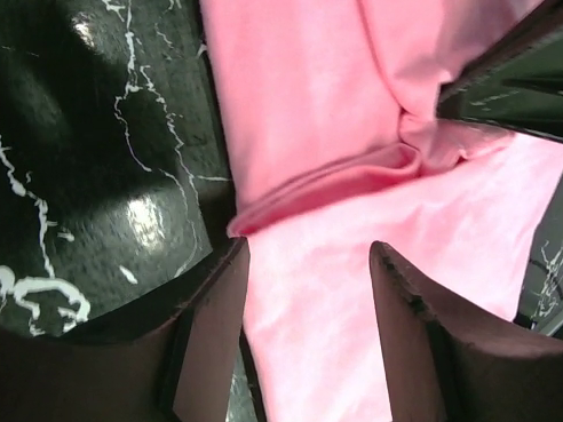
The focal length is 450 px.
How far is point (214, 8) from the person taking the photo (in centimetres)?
14.5

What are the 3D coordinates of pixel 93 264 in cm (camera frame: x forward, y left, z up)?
(16.4, 6.7, -1.9)

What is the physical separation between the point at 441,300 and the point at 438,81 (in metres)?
0.143

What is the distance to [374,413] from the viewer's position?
0.295 meters

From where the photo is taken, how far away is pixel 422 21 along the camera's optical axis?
0.622 feet

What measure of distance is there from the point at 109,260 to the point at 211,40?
0.086 meters

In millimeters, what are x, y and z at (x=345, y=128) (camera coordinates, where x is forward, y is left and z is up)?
(193, -28, 36)

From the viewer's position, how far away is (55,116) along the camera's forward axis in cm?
13.8

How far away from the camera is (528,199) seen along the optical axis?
297 mm

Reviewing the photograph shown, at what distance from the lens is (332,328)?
0.761 feet

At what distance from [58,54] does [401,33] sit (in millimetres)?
131

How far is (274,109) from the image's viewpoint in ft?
0.561

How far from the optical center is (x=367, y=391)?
0.910 ft

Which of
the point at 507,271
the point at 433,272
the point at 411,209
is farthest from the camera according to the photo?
the point at 507,271

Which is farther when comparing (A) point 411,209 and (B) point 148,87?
(A) point 411,209

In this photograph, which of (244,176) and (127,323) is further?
(244,176)

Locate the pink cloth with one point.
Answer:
(324, 84)

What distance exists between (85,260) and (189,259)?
39mm
